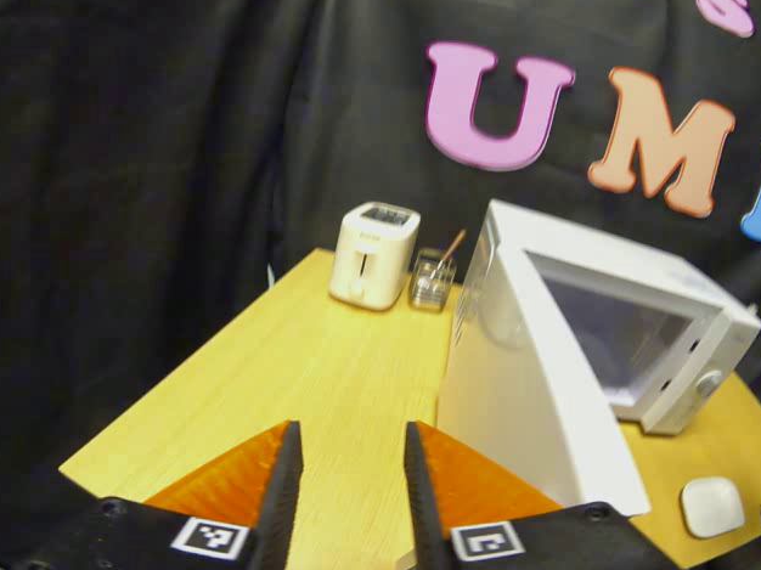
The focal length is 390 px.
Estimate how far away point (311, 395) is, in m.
0.450
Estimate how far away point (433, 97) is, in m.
0.773
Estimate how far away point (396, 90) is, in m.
0.787
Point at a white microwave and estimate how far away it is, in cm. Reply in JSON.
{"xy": [683, 348], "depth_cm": 37.6}
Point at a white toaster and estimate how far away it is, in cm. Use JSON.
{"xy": [373, 257], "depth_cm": 64.0}
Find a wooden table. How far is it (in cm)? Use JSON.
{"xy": [313, 384], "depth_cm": 47.1}
